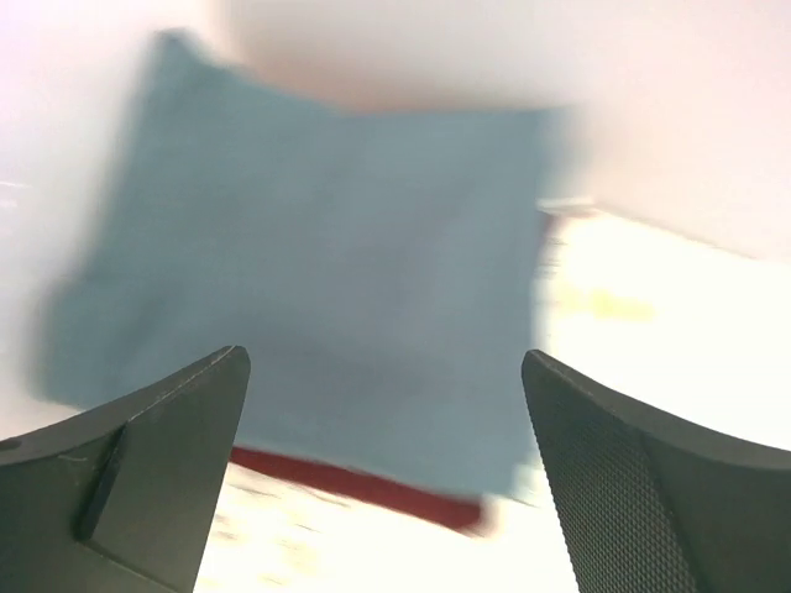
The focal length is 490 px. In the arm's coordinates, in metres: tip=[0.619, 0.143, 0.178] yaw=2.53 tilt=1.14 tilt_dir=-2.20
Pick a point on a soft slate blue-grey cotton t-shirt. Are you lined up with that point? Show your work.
Soft slate blue-grey cotton t-shirt: at (359, 250)
Going straight down, the gripper lands at: (376, 383)
Offset right in the image ≈ -0.010 m
Offset up in the image ≈ 0.066 m
Image right, in the arm's axes = (cos(yaw), sin(yaw)) = (cos(2.53), sin(2.53)) = (-0.819, 0.574)
Image up, in the arm's axes = (-sin(yaw), cos(yaw)) = (-0.574, -0.819)
Move = offset right × image right + offset up × image up = -0.010 × (-0.819, 0.574) + 0.066 × (-0.574, -0.819) = (-0.030, -0.060) m
Target = tip + move = (0.619, 0.143) + (-0.030, -0.060) = (0.589, 0.083) m
Distance to move = √((-0.030)² + (-0.060)²) = 0.067 m
Lined up (within 0.02 m)? 0.067 ≥ 0.02, so no
